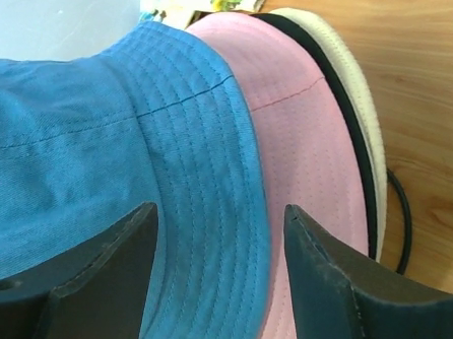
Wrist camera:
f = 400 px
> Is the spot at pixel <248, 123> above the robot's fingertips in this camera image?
Yes.
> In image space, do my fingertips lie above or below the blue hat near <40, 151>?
Below.
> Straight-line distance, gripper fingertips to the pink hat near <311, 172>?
Around 65 mm.
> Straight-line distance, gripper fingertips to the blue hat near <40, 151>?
Around 78 mm.
